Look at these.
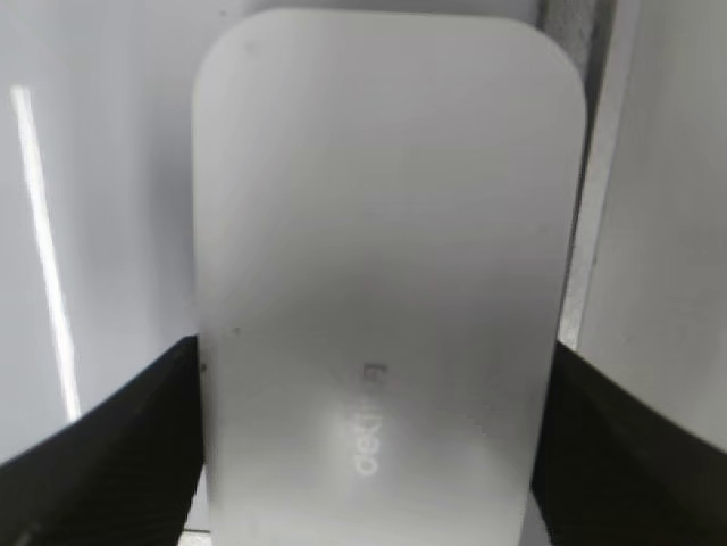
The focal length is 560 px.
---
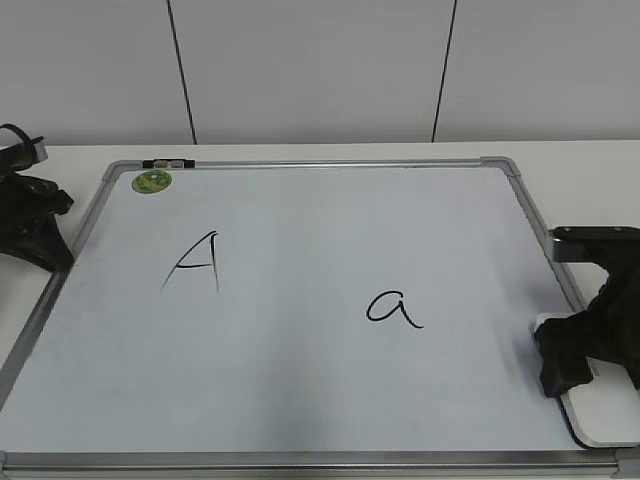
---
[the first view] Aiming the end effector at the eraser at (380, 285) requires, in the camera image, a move up.
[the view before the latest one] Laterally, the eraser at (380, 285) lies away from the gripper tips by 3 mm to the right.
